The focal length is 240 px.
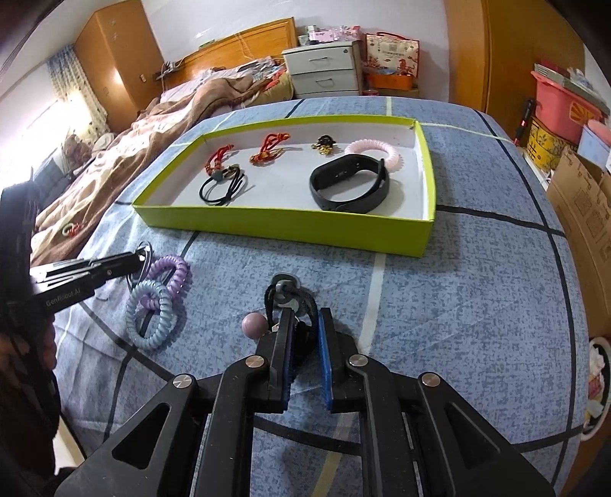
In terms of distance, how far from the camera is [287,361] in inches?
3.15

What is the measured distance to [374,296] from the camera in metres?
0.128

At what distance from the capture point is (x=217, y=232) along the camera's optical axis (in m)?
0.187

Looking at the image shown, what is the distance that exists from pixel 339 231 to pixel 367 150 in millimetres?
128

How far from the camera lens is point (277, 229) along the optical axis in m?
0.155

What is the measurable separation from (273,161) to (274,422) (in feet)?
0.755

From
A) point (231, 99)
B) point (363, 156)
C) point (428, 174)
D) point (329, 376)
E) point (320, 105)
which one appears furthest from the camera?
point (231, 99)

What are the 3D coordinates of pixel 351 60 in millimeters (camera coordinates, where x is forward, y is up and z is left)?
(895, 1028, -251)

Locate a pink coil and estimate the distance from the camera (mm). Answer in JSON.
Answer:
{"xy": [376, 151], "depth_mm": 210}

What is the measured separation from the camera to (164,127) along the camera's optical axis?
0.837 metres

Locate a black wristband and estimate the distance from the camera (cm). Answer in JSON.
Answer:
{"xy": [349, 184], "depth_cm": 18.7}

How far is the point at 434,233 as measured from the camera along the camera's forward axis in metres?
0.143

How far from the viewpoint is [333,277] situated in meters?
0.142

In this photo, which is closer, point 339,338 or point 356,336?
point 339,338

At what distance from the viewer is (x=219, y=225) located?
0.565 ft

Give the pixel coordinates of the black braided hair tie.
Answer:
(306, 306)

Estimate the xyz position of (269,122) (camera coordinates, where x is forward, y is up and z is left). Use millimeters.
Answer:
(242, 157, 40)

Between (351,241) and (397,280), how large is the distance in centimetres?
3.6

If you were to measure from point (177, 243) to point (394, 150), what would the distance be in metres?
0.221

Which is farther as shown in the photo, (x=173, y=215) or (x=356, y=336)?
(x=173, y=215)
